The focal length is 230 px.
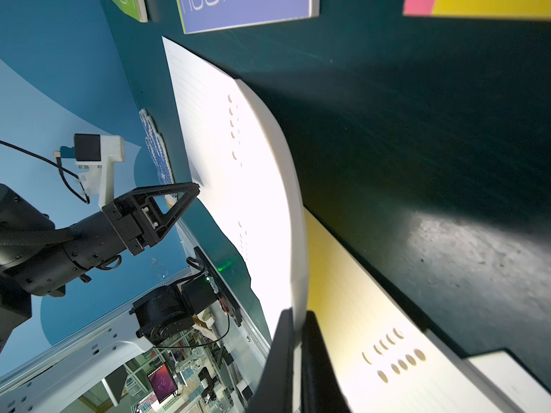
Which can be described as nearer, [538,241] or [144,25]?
[538,241]

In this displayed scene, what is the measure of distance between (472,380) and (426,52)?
12.9 cm

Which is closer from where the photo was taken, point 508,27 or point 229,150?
point 508,27

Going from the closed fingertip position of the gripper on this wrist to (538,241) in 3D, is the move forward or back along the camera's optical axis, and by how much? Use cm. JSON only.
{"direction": "back", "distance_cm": 2.8}

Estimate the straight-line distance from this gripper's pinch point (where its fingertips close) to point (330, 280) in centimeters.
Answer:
7.4

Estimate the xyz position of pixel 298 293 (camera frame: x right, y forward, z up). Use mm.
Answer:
(9, 91, -32)

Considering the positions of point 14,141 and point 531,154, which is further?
point 14,141

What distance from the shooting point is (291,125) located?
5.45 inches

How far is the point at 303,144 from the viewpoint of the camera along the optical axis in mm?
136

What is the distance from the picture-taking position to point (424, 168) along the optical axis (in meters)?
0.087

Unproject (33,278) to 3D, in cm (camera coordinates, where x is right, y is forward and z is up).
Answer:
(-25.9, 26.3, -7.2)

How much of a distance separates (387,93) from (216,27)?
13.1cm

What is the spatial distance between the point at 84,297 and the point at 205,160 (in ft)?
2.315

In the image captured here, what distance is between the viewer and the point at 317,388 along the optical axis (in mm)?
63

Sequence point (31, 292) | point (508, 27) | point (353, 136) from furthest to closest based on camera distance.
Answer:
point (31, 292) > point (353, 136) > point (508, 27)

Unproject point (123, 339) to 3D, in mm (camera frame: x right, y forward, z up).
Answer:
(-254, 408, -208)

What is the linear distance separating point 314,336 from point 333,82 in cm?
10.0

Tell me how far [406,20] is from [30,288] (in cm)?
39.2

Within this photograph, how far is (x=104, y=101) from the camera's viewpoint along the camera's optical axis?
20.34 inches

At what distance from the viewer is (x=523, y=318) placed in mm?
79

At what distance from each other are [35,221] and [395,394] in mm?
358

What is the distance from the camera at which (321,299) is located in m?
0.182

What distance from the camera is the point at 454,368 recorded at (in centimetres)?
10.5

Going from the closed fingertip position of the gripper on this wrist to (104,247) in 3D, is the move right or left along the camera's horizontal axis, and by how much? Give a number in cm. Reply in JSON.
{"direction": "left", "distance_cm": 20.2}

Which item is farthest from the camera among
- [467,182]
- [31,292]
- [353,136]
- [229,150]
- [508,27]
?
[31,292]

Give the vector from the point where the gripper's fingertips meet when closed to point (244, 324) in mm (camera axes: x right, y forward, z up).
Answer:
(-65, 373, -170)

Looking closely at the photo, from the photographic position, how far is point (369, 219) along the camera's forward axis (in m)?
0.118
